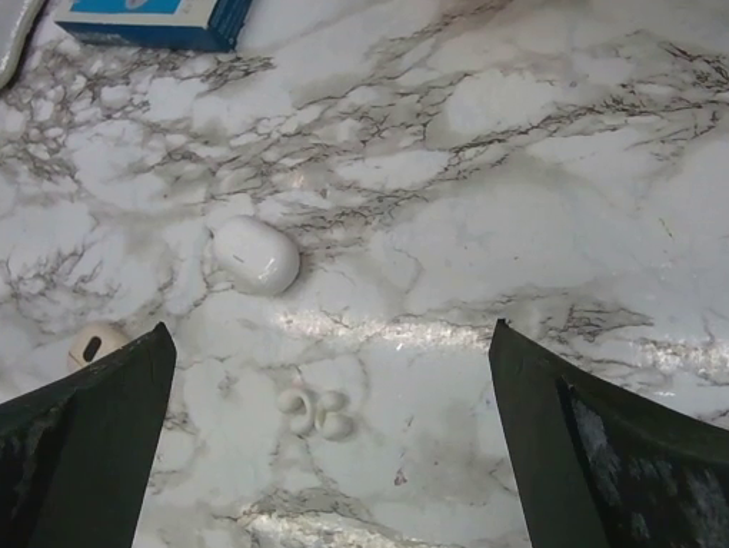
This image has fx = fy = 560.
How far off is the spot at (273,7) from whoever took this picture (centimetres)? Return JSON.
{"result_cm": 43.3}
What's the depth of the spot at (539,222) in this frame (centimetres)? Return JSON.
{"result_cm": 31.2}
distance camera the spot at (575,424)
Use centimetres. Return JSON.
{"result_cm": 9.4}
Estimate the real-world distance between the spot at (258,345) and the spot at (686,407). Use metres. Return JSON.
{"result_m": 0.243}
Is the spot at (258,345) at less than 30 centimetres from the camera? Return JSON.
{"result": false}
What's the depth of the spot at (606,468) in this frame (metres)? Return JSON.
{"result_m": 0.083}
